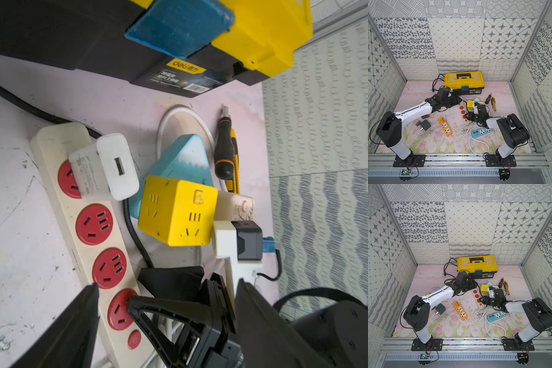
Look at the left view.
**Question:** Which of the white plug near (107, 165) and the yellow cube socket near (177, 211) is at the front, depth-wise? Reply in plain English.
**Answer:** The white plug is the nearer one.

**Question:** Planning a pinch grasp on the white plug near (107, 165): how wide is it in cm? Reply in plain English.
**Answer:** Roughly 4.1 centimetres.

